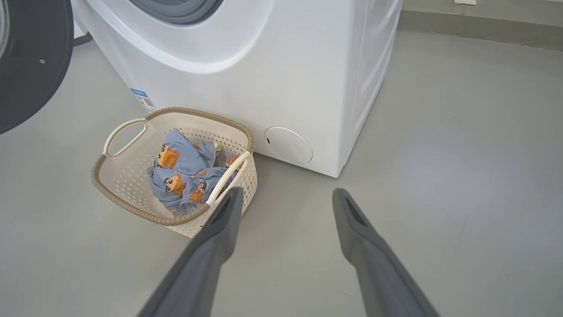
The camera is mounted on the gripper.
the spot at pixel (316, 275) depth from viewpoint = 36.0 centimetres
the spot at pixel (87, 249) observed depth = 44.6 centimetres
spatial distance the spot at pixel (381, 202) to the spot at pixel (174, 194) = 39.5 centimetres
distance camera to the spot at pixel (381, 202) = 42.2 centimetres
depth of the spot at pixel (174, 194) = 44.1 centimetres
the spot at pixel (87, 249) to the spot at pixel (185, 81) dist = 39.5 centimetres
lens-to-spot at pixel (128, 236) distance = 45.4 centimetres
